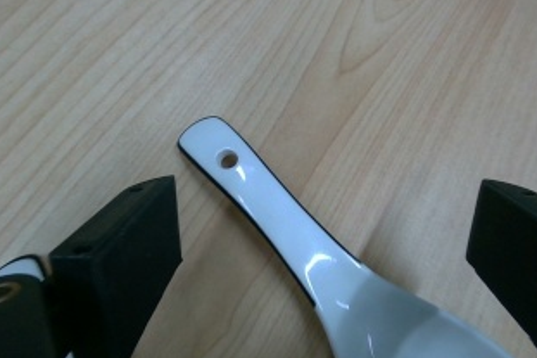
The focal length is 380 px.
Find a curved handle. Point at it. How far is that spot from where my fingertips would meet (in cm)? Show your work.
Where the fingertips would meet: at (324, 208), depth ~ 11.2 cm
Curved handle: at (213, 146), depth ~ 11.8 cm
Forward = object depth - fingertip depth = 11.8 - 11.2 = 0.6 cm
Right of the fingertips ~ -3.4 cm
Down from the fingertips ~ -1.9 cm
Distance = sqrt(forward**2 + right**2 + down**2) = sqrt(0.6**2 + (-3.4)**2 + (-1.9)**2) = 3.9 cm
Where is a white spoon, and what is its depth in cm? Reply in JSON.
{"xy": [408, 350], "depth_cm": 10.1}
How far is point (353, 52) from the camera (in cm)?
14.6
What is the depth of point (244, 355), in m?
0.11
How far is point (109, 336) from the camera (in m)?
0.07
